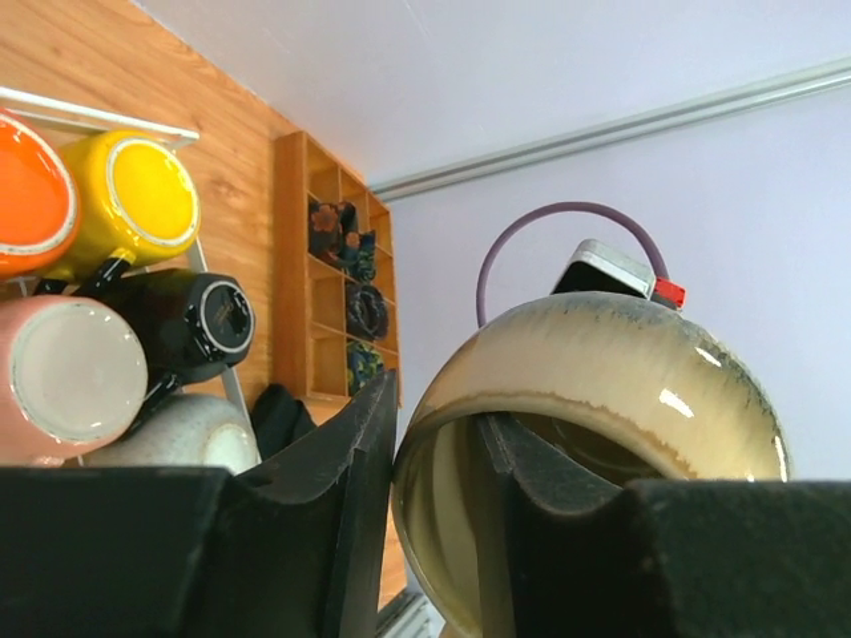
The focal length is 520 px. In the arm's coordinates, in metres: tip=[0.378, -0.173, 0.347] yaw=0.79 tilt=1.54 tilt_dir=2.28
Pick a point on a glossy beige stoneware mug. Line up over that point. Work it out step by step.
Glossy beige stoneware mug: pixel (616, 379)
Going straight down, the gripper lands at: (0, 466)
Offset right in the image ≈ -0.023 m, ignoring height (the point only appears right of the landing spot because of the viewpoint)
Offset up in the image ≈ -0.020 m, ignoring height (the point only appears above the landing spot because of the viewpoint)
Image right, in the arm's axes = (cos(yaw), sin(yaw)) = (cos(0.79), sin(0.79)) = (0.704, 0.710)
Image up, in the arm's axes = (-sin(yaw), cos(yaw)) = (-0.710, 0.704)
Move = offset right * image right + offset up * image up = -0.023 * (0.704, 0.710) + (-0.020) * (-0.710, 0.704) = (-0.002, -0.030) m
Target = tip + move = (0.378, -0.173) + (-0.002, -0.030) = (0.376, -0.203) m
Length of the move = sqrt((-0.002)^2 + (-0.030)^2) = 0.030 m
Lined up before moving (within 0.02 m)? 0.030 >= 0.02, so no
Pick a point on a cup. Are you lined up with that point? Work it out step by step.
Cup: pixel (72, 371)
Going straight down, the gripper lands at: (0, 466)
Offset right in the image ≈ 0.009 m
Offset up in the image ≈ 0.049 m
Image right, in the arm's axes = (cos(yaw), sin(yaw)) = (cos(0.79), sin(0.79)) = (0.704, 0.710)
Image up, in the arm's axes = (-sin(yaw), cos(yaw)) = (-0.710, 0.704)
Move = offset right * image right + offset up * image up = 0.009 * (0.704, 0.710) + 0.049 * (-0.710, 0.704) = (-0.028, 0.041) m
Target = tip + move = (0.378, -0.173) + (-0.028, 0.041) = (0.350, -0.132) m
Length of the move = sqrt((-0.028)^2 + 0.041^2) = 0.050 m
Lined up (within 0.02 m)? 0.050 >= 0.02, so no
